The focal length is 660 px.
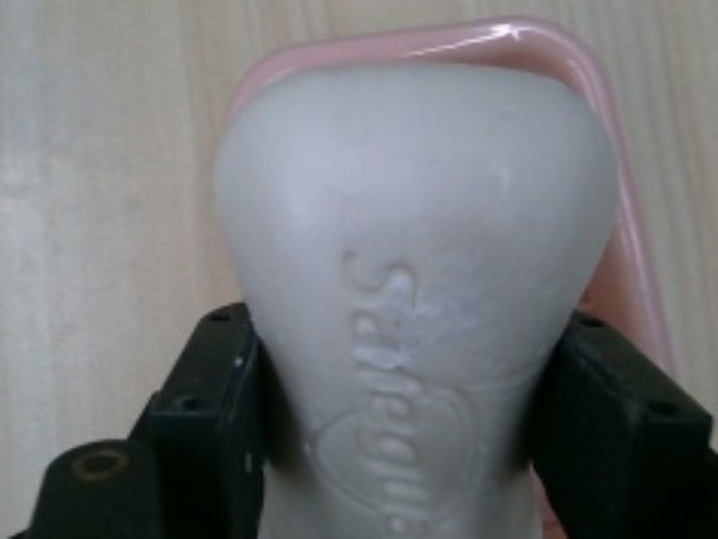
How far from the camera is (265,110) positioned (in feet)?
0.262

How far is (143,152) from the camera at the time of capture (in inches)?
6.54

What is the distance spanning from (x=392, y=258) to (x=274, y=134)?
2.0 cm

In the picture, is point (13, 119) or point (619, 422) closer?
point (619, 422)

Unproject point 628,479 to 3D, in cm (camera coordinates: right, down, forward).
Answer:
(2.9, 2.2, 7.0)

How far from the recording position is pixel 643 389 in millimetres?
74

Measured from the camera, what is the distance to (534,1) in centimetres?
18.2

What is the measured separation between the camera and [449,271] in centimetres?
7.5

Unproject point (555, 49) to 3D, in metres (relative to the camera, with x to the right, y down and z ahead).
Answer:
(0.041, -0.046, 0.143)

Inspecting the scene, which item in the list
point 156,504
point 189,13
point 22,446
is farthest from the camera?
point 189,13

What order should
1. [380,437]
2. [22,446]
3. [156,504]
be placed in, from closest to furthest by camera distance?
[156,504], [380,437], [22,446]

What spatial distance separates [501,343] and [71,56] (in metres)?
0.142

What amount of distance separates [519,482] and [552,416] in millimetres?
11

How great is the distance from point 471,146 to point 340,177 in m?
0.015

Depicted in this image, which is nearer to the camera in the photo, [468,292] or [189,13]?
[468,292]

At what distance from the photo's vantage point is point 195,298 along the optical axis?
16.2cm

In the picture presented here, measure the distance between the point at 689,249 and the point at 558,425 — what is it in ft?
0.367

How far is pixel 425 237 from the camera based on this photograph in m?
0.074

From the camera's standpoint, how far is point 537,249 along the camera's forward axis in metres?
0.077

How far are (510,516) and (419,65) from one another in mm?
60

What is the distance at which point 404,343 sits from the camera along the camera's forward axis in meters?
0.077

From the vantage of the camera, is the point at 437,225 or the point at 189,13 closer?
the point at 437,225

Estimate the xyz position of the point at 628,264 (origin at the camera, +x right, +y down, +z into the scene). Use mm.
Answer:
(56, -1, 139)
